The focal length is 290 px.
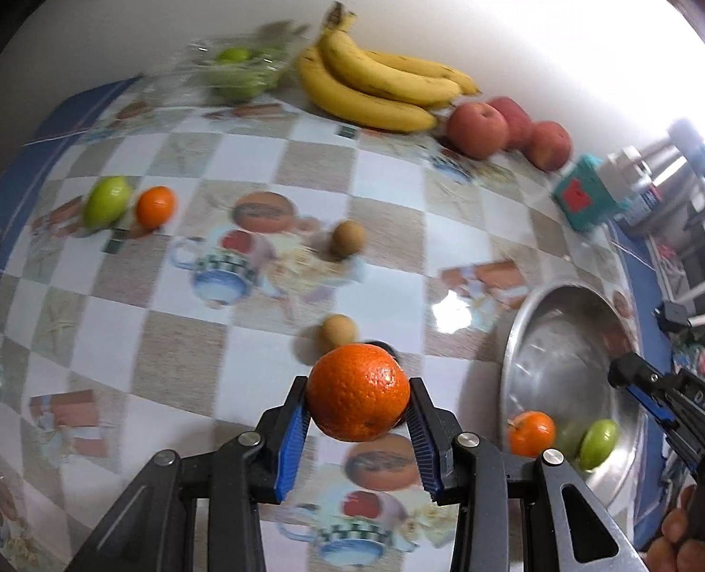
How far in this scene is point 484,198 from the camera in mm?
273

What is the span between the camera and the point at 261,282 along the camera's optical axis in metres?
0.20

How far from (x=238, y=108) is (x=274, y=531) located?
393 mm

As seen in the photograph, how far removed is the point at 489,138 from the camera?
267mm

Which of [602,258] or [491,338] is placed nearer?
[491,338]

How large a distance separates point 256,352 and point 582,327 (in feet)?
1.01

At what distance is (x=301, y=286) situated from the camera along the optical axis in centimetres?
19.9

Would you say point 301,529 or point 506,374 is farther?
point 506,374

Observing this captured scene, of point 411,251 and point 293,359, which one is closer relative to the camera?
point 293,359

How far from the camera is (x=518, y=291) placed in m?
0.23

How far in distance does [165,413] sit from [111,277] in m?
0.12

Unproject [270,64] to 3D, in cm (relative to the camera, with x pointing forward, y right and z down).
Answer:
(24.1, -8.9, -24.4)

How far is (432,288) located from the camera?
0.22 m

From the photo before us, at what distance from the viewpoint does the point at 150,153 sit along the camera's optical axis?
22.3cm

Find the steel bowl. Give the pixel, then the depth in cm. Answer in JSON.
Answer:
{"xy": [540, 315], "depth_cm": 21.8}

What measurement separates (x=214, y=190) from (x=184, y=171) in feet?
0.14

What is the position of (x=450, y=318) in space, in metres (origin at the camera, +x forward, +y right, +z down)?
(0.210, 0.074, 0.024)

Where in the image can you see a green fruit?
[107,200]

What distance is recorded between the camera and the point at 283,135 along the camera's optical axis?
0.26 meters
